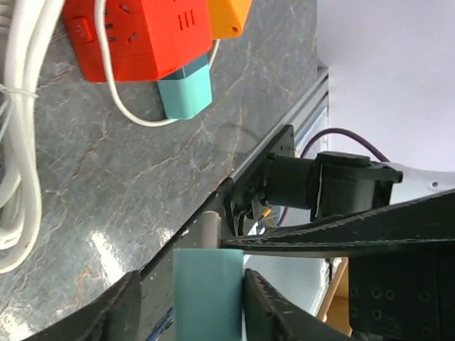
For the yellow cube adapter at (229,10), the stationary target, which direction must the red cube-shaped socket block at (157,33) be moved horizontally in the image? -> Right.
If the gripper travels 7 inches the way it's pointing, do its fingertips pass the point level with the red cube-shaped socket block at (157,33)? -> Yes.
Assess: does a 3 inches forward motion of the gripper take the fingertips past the yellow cube adapter at (229,10)? -> No.
